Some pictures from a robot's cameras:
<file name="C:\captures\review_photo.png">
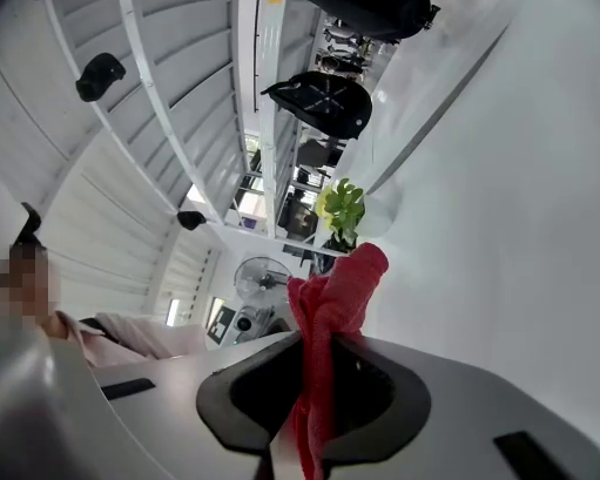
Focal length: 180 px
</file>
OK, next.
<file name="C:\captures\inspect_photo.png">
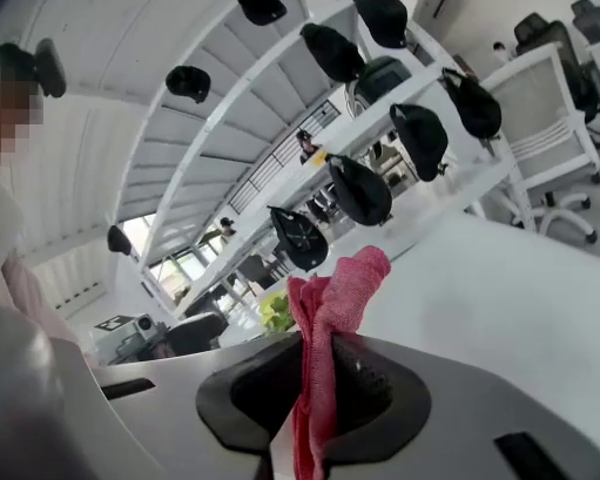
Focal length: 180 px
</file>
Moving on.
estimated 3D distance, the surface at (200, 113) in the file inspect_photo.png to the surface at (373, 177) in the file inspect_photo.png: 45.7 inches
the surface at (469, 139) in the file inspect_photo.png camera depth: 26.0 inches
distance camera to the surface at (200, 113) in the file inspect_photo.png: 37.1 inches
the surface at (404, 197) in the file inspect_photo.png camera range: 36.6 inches
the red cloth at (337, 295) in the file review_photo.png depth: 4.0 inches
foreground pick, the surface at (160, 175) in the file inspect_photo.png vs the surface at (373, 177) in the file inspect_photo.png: The surface at (373, 177) in the file inspect_photo.png
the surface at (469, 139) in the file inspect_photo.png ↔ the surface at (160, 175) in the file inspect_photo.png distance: 80.1 inches
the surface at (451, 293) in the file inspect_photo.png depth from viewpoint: 8.8 inches
